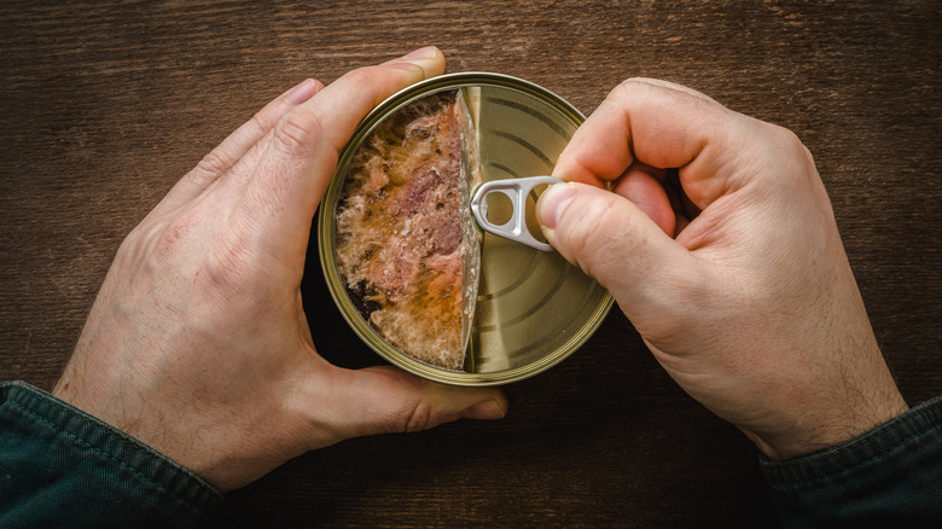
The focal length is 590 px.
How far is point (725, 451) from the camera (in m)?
0.217
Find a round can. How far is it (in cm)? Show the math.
Pixel: (511, 271)
Edge pixels: (472, 73), (509, 382)
Size in pixels = √((509 - 472)² + (382 - 73)²) = 311 px
Physical size ≈ 9.2 cm
Distance from the camera = focal length · physical size / size in pixels = 590 · 9.2 / 311 = 17.5 cm
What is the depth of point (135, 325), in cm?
17.6
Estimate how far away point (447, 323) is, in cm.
17.5
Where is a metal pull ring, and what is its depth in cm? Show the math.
Pixel: (517, 208)
Edge pixels: (493, 181), (541, 250)
Size in pixels = √((541 - 493)² + (250 - 181)²) = 84 px
Physical size ≈ 2.4 cm
Distance from the camera = focal length · physical size / size in pixels = 590 · 2.4 / 84 = 16.9 cm
